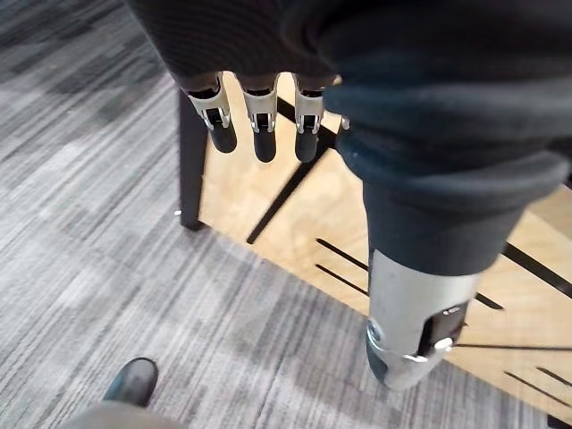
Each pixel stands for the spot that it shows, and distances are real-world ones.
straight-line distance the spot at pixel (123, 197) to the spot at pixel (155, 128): 212 mm
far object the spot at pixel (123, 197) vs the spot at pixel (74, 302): the spot at pixel (123, 197)
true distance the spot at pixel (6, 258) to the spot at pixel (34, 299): 97 mm
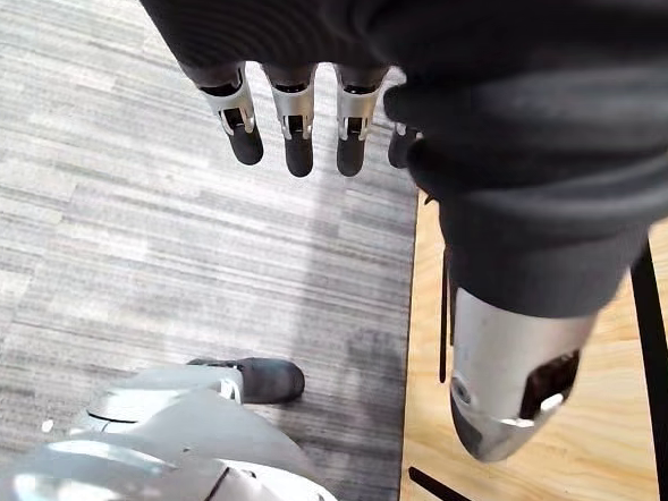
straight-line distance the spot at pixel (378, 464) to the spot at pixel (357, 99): 616 mm
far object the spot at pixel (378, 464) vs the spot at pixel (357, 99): the spot at pixel (378, 464)
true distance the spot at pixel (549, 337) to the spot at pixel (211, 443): 171 mm
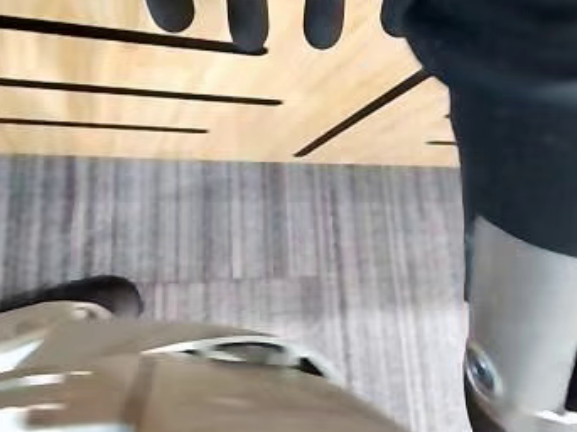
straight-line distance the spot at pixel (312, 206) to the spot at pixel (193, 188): 179 mm
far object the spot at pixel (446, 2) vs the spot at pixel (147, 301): the spot at pixel (147, 301)
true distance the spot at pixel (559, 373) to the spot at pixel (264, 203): 672 mm
